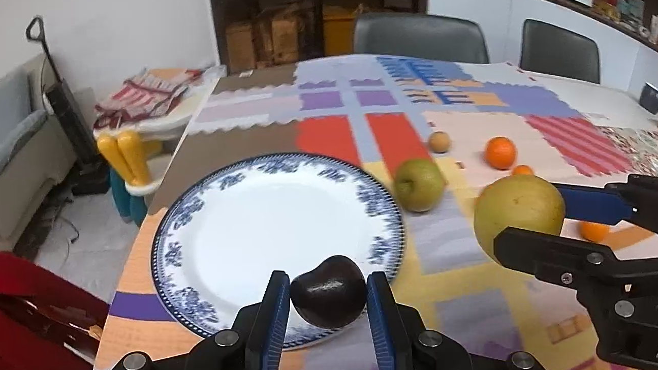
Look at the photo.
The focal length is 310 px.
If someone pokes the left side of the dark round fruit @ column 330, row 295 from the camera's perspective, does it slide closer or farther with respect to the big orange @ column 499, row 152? closer
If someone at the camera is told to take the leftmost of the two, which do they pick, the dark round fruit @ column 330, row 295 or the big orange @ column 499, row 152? the dark round fruit
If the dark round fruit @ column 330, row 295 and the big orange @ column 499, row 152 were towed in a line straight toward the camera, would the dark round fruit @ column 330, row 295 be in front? yes
